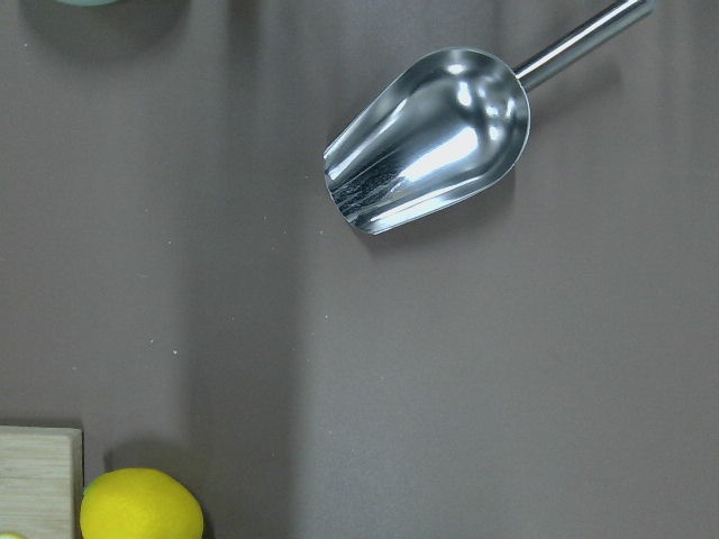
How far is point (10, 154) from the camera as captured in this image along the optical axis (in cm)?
40.0

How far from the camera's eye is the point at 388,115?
0.357 meters

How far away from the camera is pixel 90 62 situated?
396 millimetres

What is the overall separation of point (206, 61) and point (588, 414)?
15.33 inches

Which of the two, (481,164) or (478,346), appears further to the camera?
(478,346)

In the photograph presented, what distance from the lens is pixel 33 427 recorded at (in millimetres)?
394

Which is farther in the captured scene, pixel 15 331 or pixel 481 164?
pixel 15 331

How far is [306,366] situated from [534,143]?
0.779 feet

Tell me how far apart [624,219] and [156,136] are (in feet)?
1.162

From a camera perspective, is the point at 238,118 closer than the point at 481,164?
No

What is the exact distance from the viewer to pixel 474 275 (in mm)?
386

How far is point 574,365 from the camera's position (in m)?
0.384

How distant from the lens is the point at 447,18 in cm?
38.5

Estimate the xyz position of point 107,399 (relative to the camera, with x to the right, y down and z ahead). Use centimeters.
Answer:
(-19.5, 10.1, 39.9)

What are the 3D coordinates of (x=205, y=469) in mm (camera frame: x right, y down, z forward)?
(-119, 154, 397)

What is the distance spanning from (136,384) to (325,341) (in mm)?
149

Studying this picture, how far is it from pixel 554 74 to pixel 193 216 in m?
0.275

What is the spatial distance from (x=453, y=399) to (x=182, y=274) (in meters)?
0.225

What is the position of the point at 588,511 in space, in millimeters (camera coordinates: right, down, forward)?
(169, 181, 385)

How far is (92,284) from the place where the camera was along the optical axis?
399 mm

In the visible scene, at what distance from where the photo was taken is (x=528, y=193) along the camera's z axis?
38.3cm
